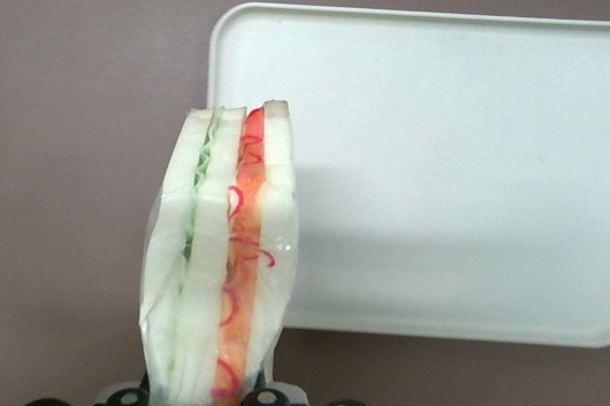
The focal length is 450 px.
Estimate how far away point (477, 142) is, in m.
0.368
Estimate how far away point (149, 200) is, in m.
0.390
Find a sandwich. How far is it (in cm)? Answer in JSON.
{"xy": [220, 273], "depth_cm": 14.8}
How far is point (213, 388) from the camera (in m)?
0.126
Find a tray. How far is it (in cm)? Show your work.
Location: (426, 168)
Endpoints: (402, 334), (419, 12)
Span in pixels = sqrt((419 - 402)^2 + (334 - 12)^2) = 322 px
Physical span: about 27.1 cm
Distance = focal length * physical span / span in pixels = 450 * 27.1 / 322 = 37.9 cm
